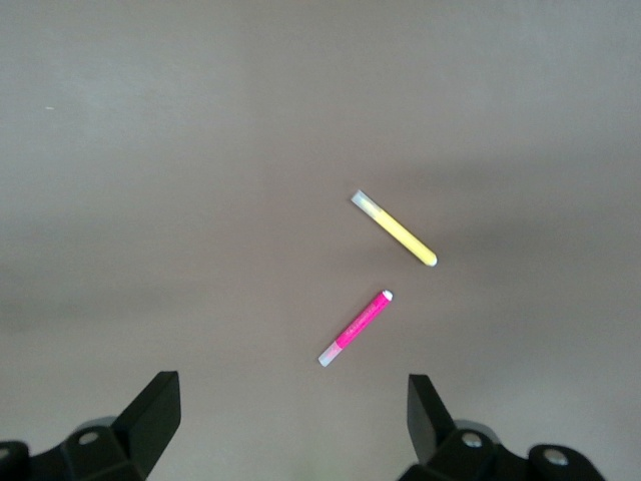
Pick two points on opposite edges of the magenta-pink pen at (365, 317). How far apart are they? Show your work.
True size ≈ 13.6 cm
Edges: (321, 363), (390, 292)
Size in pixels = √((390 - 321)² + (363 - 292)²) = 99 px
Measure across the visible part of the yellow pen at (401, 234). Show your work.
True size ≈ 13.5 cm
Edges: (354, 194), (436, 264)
Size in pixels = √((436 - 354)² + (264 - 194)²) = 108 px
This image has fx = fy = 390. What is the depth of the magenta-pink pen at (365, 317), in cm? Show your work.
Depth = focal length × true size / size in pixels = 390 × 13.6 / 99 = 53.6 cm
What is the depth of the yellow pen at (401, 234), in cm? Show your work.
Depth = focal length × true size / size in pixels = 390 × 13.5 / 108 = 48.8 cm
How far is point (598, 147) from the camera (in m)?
0.45
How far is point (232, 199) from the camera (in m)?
0.45
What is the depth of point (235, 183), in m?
0.45
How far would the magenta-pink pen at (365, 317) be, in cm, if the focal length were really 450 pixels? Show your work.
Depth = focal length × true size / size in pixels = 450 × 13.6 / 99 = 61.8 cm
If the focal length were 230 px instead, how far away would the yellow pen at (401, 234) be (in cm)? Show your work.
Depth = focal length × true size / size in pixels = 230 × 13.5 / 108 = 28.8 cm
